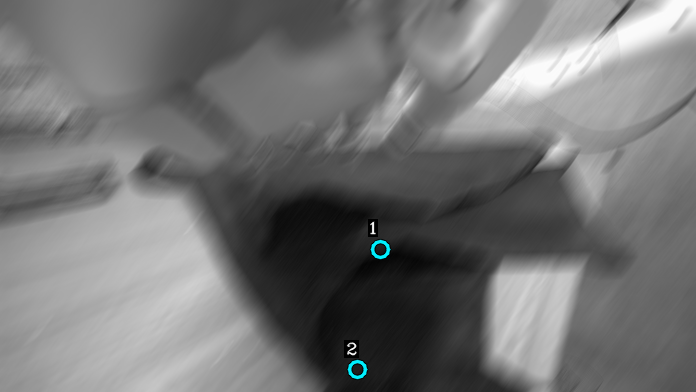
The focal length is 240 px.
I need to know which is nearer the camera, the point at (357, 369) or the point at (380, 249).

point at (357, 369)

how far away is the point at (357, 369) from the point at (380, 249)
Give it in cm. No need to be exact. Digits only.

7

